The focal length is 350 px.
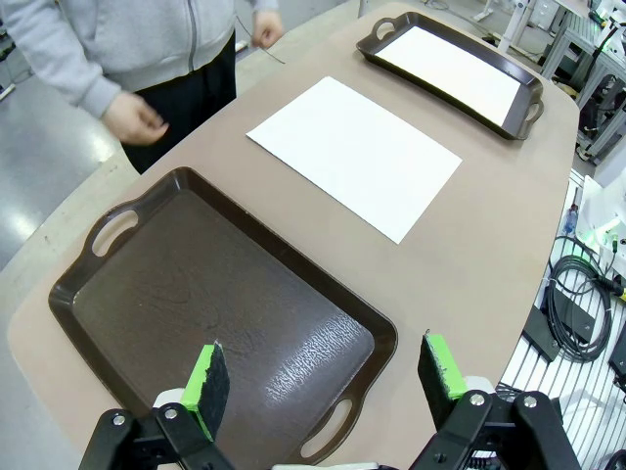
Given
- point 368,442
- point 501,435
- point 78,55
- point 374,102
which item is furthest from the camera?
point 374,102

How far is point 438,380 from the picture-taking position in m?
0.109

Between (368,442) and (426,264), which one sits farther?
(426,264)

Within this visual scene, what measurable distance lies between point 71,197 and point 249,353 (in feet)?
5.460

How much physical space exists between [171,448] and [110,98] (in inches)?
22.70

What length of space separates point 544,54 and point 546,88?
7.186ft

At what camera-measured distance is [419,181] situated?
1.738ft

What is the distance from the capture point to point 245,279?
0.441 meters

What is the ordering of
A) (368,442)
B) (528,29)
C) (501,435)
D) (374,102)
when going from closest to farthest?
1. (501,435)
2. (368,442)
3. (374,102)
4. (528,29)

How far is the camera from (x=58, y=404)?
0.349 metres

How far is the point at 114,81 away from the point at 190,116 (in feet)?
0.698

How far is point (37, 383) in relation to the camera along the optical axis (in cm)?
35.8

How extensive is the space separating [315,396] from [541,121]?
0.714m

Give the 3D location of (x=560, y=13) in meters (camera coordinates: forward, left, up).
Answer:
(2.319, -2.479, 2.230)

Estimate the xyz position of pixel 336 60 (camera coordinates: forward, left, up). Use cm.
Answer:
(65.7, -5.3, 36.3)

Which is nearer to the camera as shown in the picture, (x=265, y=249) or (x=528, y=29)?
(x=265, y=249)

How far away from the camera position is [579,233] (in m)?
0.664

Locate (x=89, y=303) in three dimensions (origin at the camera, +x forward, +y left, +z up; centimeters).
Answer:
(41.1, 30.3, -8.8)

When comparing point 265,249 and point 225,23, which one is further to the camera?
point 225,23

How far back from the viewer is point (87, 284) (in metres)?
0.422

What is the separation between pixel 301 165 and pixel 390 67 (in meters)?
0.306

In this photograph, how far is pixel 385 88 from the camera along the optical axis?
2.051ft

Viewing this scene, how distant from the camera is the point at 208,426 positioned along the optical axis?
104mm
